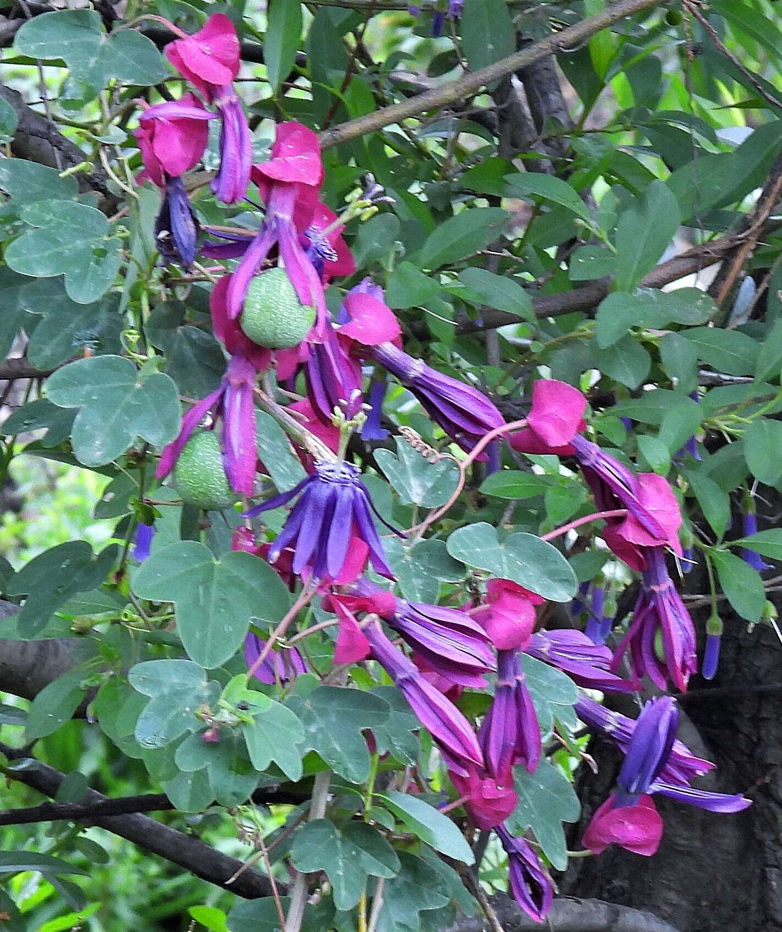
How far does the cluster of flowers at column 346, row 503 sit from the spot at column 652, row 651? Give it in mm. 196
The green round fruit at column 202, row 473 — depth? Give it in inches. 25.5
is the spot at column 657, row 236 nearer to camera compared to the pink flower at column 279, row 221 no
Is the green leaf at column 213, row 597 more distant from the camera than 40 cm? yes
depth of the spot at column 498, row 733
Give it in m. 0.719
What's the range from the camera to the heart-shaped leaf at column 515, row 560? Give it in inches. 28.0
